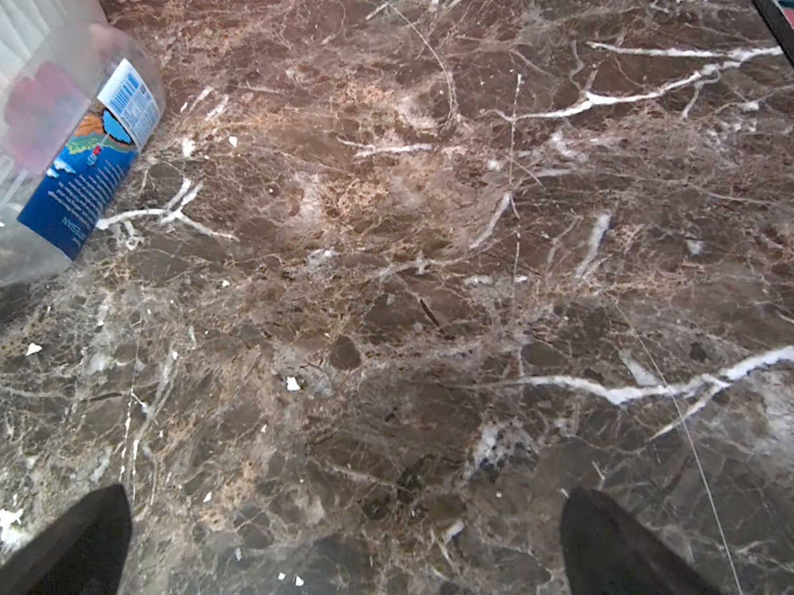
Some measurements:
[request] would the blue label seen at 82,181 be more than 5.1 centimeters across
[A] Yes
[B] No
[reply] [B]
